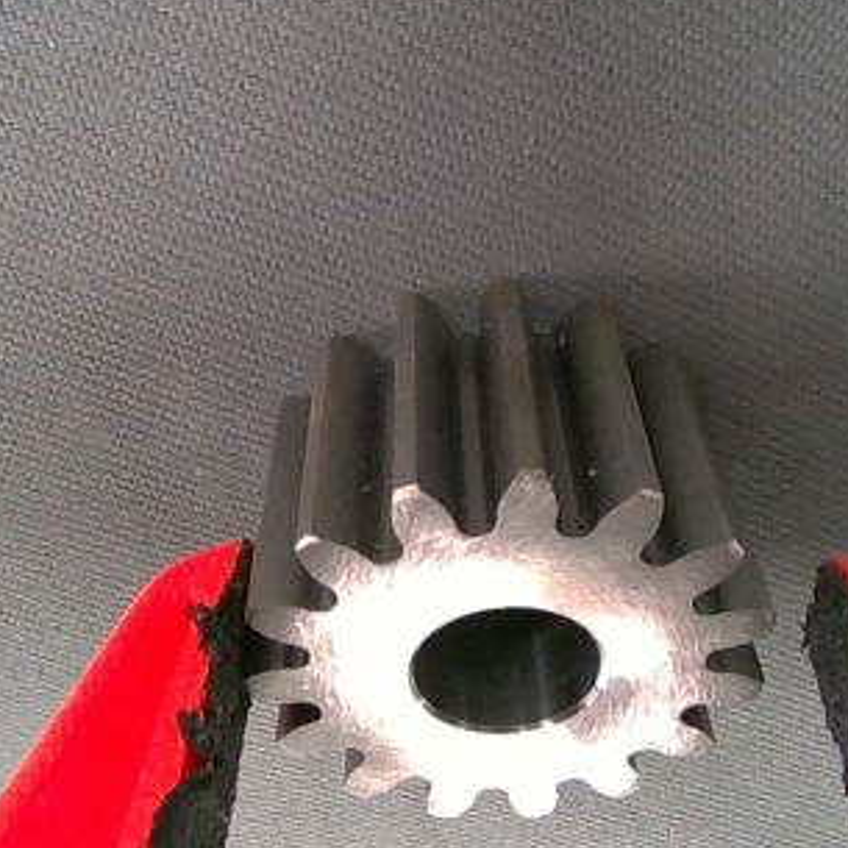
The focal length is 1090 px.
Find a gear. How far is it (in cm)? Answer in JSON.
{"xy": [510, 596], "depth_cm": 7.9}
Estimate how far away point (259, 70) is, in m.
0.082
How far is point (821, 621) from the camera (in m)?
0.092
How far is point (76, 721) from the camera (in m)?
0.070
